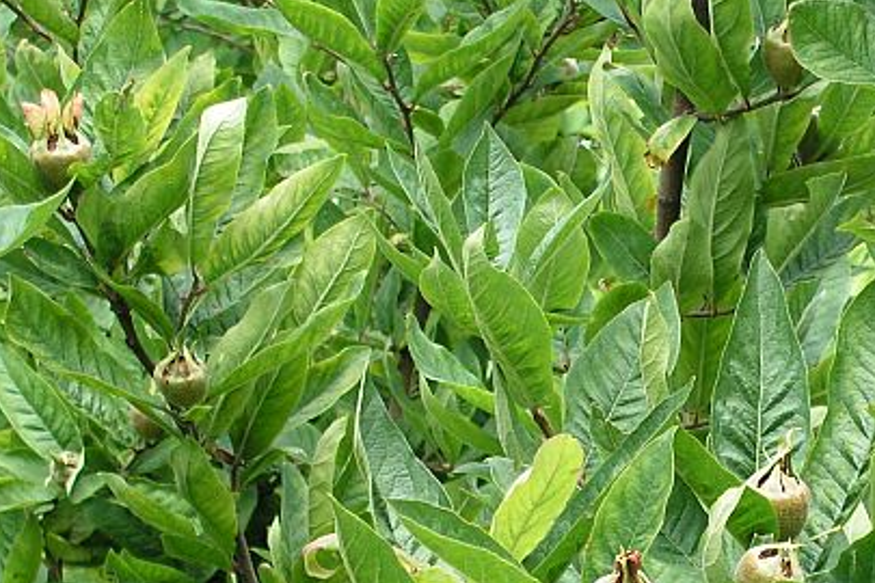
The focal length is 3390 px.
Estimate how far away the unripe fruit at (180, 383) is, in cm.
160.0
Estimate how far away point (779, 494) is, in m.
1.386
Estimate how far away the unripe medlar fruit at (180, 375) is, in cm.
160.0
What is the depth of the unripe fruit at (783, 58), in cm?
190.0
